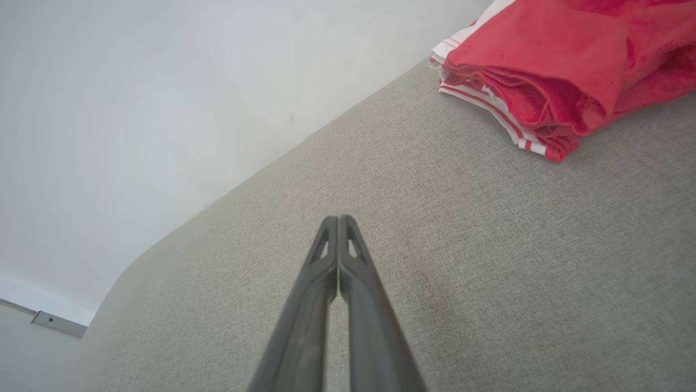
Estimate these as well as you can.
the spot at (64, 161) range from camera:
61.1 centimetres
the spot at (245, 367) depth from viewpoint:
22.4 centimetres
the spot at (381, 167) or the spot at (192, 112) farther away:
the spot at (192, 112)
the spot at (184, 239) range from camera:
46.9 centimetres
